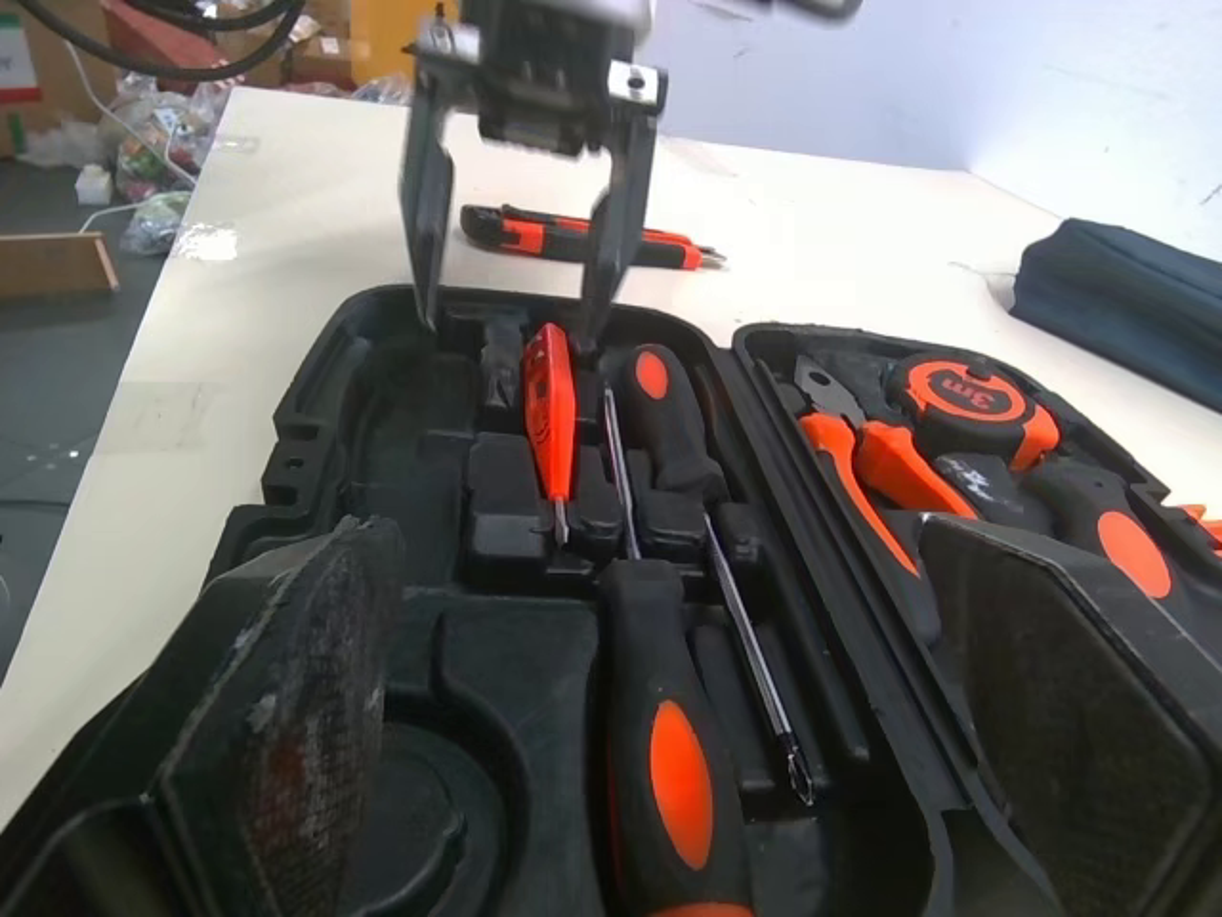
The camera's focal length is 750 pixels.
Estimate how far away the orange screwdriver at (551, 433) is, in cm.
23.5
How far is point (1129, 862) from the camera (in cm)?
6.0
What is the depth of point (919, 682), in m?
0.166
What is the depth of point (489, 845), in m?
0.136
